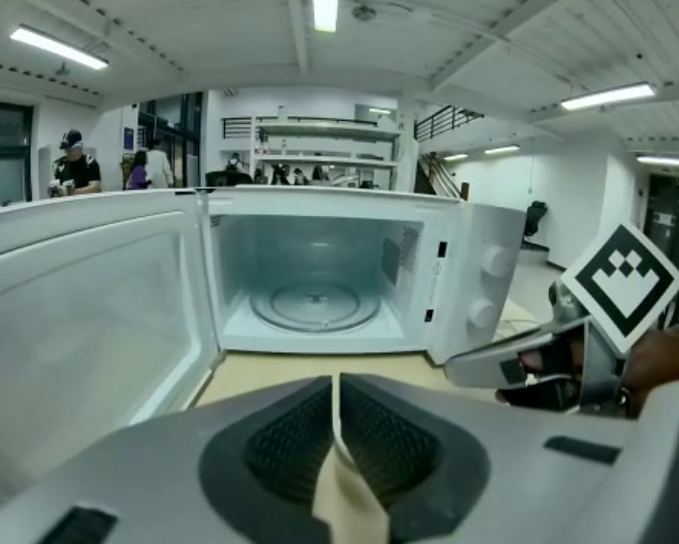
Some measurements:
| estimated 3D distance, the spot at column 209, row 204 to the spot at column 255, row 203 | 6.1 cm |
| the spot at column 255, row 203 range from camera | 26.4 cm |
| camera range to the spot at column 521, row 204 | 429.0 cm |
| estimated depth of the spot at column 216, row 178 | 113.6 cm |
